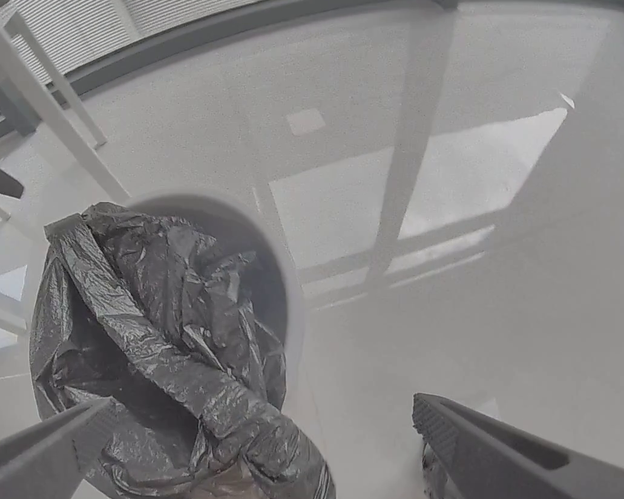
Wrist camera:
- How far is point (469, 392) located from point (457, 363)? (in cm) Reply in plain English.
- The distance from point (469, 392) to point (457, 363) is 4.1cm.
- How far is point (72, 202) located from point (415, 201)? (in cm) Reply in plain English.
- The distance from point (72, 202) to point (415, 201) is 71.6cm.
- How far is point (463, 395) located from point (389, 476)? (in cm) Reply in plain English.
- The distance from point (463, 395) to point (389, 476) is 13.8cm.
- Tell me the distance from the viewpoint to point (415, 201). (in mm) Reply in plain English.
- From the viewpoint of this photo, point (415, 201) is 518mm away.
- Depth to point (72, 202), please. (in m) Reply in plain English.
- The estimated depth of point (72, 202) from the camera is 0.577m.
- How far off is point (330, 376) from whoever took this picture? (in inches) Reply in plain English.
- From where the picture was taken, point (330, 376) is about 15.6in away.
